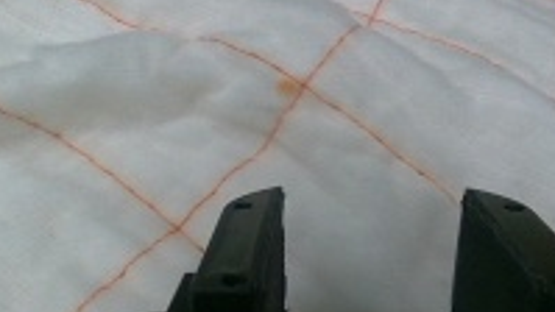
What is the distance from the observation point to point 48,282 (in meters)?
0.12

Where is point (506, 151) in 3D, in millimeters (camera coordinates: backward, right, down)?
(-140, 54, -1)

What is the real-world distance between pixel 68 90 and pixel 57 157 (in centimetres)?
1.8

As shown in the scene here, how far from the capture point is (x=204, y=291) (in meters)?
0.07

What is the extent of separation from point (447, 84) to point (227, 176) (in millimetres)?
60

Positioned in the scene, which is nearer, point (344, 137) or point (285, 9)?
point (344, 137)

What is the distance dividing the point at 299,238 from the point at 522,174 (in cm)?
5.4

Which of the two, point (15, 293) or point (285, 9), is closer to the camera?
point (15, 293)

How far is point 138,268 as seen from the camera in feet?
0.41

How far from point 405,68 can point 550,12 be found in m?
0.05

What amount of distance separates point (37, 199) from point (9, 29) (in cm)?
5.4

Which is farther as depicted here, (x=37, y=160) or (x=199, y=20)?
(x=199, y=20)

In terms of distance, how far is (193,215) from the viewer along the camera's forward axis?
130mm

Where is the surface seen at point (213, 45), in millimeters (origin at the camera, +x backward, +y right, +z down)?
(-160, -16, -28)

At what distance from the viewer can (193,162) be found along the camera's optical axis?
140 mm

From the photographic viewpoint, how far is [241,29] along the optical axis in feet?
0.54

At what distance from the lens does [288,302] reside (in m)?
0.12

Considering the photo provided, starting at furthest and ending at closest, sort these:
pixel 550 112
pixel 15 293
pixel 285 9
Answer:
pixel 285 9
pixel 550 112
pixel 15 293

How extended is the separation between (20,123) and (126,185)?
3.1 centimetres

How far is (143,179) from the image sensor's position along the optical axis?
138mm

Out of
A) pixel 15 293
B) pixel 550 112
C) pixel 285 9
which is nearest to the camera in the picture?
pixel 15 293

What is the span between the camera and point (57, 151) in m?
0.14

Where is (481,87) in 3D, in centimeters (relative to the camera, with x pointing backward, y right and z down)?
(-15.0, 5.1, -1.7)
